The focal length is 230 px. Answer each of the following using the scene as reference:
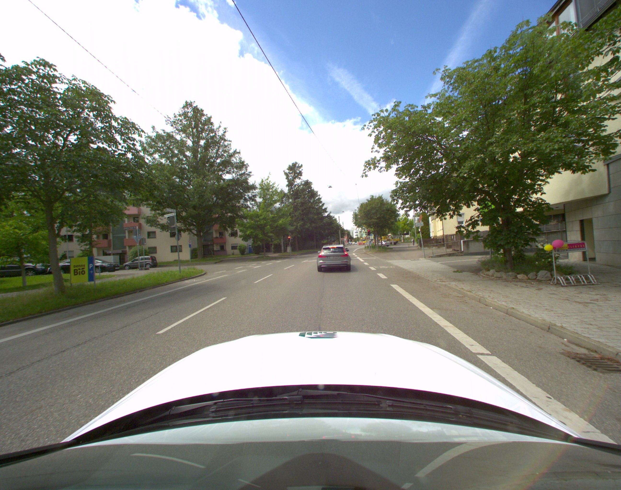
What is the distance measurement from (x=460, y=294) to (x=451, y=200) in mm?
4230

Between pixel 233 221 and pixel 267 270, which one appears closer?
pixel 267 270

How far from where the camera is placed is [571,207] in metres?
12.1

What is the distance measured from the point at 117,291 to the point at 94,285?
6.07 ft

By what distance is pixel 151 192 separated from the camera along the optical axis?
1020 centimetres

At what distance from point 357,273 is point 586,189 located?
10.5 metres

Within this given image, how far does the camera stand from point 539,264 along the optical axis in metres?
8.32

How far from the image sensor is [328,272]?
12431mm

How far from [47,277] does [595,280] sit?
99.6 ft

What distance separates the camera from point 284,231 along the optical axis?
34.1 metres

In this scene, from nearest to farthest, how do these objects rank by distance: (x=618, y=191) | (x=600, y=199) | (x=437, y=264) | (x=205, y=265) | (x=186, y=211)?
(x=618, y=191) → (x=600, y=199) → (x=437, y=264) → (x=205, y=265) → (x=186, y=211)

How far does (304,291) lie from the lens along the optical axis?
299 inches

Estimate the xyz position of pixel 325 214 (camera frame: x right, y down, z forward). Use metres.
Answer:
(2.61, -7.02, 56.87)

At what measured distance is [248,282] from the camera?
10.7m

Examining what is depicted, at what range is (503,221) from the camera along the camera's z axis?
935 centimetres

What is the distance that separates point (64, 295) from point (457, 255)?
22.9 meters

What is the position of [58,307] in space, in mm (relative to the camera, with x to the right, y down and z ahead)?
(-7959, 1941, 7206)

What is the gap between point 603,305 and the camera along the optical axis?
5047 millimetres

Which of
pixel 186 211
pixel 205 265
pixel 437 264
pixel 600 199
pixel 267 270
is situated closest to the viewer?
pixel 600 199

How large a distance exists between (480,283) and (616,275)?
13.6 feet

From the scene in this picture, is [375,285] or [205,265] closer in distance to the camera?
[375,285]

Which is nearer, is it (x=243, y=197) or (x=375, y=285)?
(x=375, y=285)

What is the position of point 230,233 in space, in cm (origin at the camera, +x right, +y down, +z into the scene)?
(-1766, -212, 4883)
